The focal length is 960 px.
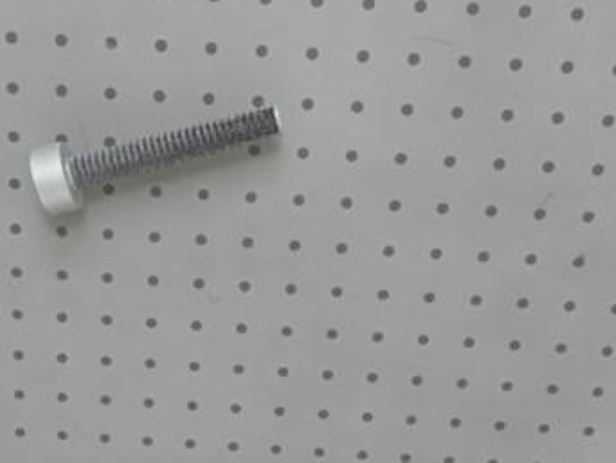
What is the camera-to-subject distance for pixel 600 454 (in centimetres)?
25.0

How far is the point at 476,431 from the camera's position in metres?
0.246

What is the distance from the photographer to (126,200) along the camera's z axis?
0.728 ft

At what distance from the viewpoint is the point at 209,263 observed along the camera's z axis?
8.97 inches

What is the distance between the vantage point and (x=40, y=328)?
0.230m

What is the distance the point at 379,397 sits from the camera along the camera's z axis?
24.1 cm

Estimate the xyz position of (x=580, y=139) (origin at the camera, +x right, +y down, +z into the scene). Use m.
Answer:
(0.060, -0.020, 0.225)

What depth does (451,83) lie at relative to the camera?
8.63 inches

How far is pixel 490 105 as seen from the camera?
22.1cm

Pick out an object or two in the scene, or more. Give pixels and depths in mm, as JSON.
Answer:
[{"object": "bolt", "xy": [135, 157], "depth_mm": 208}]
